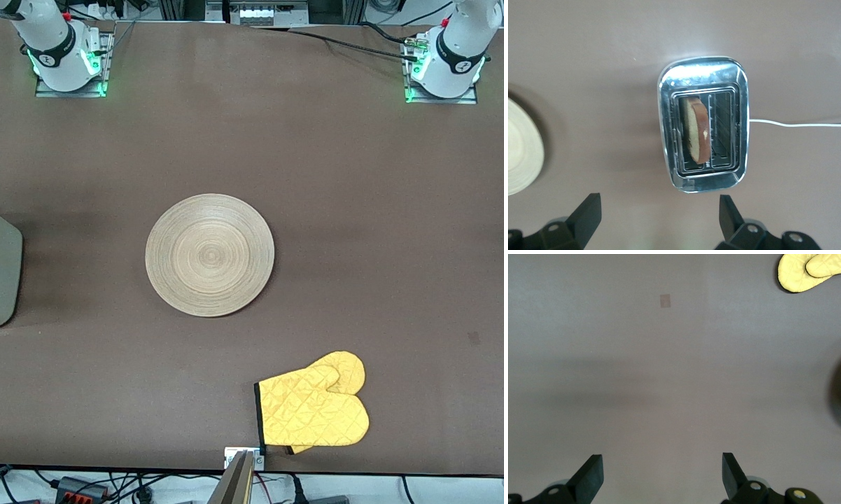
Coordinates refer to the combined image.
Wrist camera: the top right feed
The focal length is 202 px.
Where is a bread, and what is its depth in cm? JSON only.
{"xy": [698, 136], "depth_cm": 30.3}
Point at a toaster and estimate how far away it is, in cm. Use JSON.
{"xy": [703, 68], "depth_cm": 31.9}
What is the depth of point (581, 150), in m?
0.55
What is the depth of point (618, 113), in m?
0.52
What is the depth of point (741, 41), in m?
0.48
